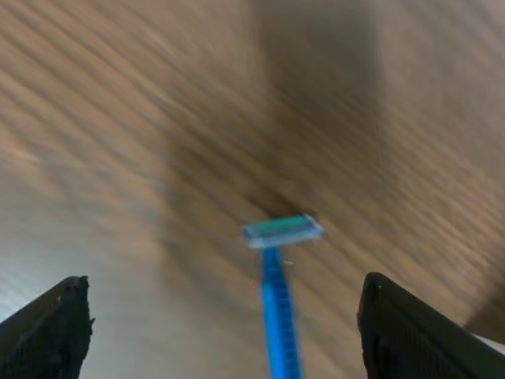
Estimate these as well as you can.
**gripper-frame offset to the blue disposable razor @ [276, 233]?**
Right: 29 millimetres, then down: 48 millimetres, then forward: 88 millimetres.

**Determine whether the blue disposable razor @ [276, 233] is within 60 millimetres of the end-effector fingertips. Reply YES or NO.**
NO.

